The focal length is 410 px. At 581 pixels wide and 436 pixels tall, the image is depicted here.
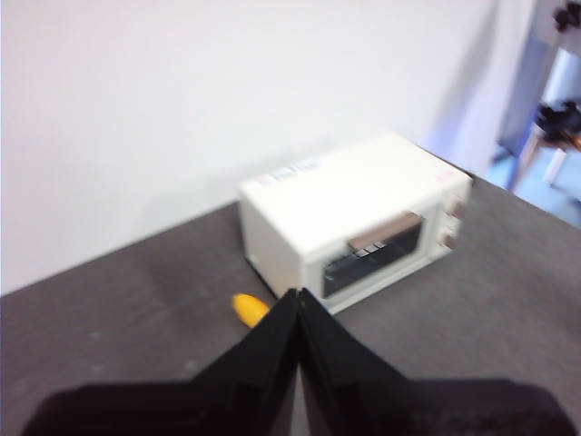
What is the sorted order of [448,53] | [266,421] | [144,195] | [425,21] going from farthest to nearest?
1. [448,53]
2. [425,21]
3. [144,195]
4. [266,421]

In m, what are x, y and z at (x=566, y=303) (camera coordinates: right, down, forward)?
(0.491, 0.156, 0.757)

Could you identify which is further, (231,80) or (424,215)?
(231,80)

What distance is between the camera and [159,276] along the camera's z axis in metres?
0.817

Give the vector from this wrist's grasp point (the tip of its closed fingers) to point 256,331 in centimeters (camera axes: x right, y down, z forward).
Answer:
(-1.1, -0.2, -2.4)

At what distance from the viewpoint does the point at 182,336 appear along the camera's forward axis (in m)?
0.709

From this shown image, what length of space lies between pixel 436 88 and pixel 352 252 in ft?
2.804

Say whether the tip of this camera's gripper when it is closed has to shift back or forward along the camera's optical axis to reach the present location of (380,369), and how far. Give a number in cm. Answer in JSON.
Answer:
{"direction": "back", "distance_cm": 4.1}

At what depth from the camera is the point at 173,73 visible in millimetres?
760

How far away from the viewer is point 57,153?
71.0 cm

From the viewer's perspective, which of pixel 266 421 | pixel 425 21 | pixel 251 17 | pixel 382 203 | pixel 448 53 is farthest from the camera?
pixel 448 53

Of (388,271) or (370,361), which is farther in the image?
(388,271)

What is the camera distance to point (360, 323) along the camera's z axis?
72.4 cm

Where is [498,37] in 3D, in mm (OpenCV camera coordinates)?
(656, -590, 1351)

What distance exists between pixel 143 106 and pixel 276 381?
76.6 centimetres

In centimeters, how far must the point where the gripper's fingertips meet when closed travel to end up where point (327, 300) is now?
57.5

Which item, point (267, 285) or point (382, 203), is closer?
point (382, 203)

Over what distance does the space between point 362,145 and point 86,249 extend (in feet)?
1.932

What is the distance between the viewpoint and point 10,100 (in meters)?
0.631

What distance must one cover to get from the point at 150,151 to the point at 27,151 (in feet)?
0.670

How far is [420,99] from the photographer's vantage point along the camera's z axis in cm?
126.1

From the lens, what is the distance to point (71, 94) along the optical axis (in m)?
0.678

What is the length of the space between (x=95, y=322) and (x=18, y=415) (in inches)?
6.95

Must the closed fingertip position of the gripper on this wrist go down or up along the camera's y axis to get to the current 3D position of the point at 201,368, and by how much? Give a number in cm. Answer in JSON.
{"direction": "down", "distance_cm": 21.1}

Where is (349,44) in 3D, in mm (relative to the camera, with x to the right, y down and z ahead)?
(121, -410, 975)

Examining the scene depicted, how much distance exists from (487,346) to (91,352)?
0.656m

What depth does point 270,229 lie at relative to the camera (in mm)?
646
